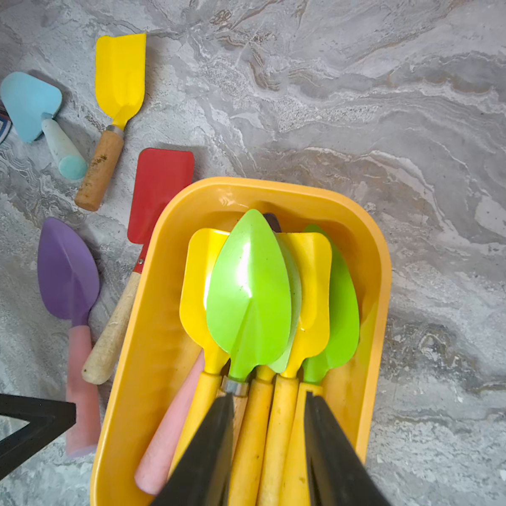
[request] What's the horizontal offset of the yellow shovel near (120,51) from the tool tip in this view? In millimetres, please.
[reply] Left: 169 millimetres
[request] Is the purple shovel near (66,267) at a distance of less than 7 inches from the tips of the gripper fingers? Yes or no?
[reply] No
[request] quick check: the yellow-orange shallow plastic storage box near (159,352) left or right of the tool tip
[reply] Left
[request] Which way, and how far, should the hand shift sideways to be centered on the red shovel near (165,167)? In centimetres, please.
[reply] Left: 10.6 centimetres
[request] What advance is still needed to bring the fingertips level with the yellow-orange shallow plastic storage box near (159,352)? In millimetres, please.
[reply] ~101 millimetres
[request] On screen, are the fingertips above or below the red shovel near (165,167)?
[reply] Below
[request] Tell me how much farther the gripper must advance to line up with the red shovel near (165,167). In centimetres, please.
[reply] ~21.7 centimetres
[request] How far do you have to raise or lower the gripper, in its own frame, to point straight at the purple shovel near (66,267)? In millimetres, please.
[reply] Down: 61 millimetres
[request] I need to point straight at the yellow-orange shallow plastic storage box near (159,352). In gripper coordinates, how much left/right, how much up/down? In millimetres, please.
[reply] Left: 88 millimetres and down: 77 millimetres
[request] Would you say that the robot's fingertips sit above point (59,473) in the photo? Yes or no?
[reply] Yes
